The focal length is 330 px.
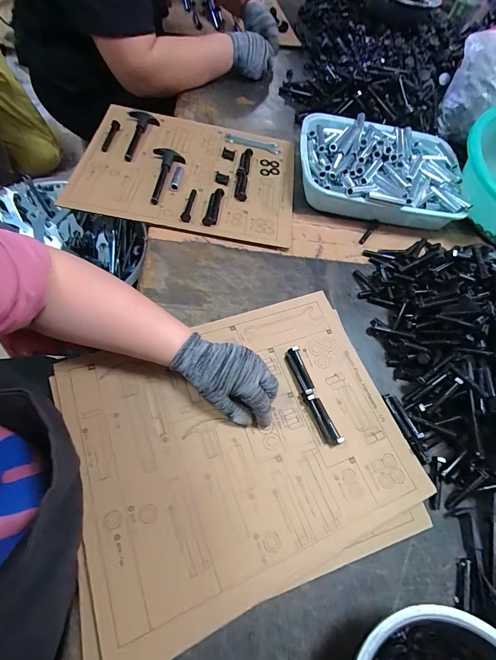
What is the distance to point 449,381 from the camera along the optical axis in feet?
1.44

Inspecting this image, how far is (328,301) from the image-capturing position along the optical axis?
1.642 ft

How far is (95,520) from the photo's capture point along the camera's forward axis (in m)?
0.33

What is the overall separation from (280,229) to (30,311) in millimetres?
403

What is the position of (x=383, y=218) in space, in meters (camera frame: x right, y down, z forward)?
(0.252, -0.208, 0.612)

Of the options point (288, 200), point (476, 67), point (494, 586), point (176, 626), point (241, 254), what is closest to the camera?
point (176, 626)

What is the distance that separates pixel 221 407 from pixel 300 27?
1.29 meters

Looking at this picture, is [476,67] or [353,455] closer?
[353,455]

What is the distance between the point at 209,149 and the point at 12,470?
2.063 ft

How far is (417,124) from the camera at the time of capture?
2.409ft

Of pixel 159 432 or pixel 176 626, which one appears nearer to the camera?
pixel 176 626

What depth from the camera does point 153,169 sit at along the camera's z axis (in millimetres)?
602

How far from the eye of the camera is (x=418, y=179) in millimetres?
603

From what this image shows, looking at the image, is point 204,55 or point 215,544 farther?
point 204,55

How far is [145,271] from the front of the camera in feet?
1.65

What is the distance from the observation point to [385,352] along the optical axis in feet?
1.62

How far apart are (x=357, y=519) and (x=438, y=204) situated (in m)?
0.56

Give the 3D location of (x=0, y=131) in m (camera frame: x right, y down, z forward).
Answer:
(-1.196, -0.962, 1.596)

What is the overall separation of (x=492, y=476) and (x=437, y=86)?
85.1 cm

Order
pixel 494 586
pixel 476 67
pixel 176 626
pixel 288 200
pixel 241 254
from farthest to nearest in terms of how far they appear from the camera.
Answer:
pixel 476 67 → pixel 288 200 → pixel 241 254 → pixel 494 586 → pixel 176 626

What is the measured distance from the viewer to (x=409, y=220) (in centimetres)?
61.2

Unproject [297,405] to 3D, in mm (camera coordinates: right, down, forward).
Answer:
(64, 98, 424)

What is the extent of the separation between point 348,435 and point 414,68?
882mm
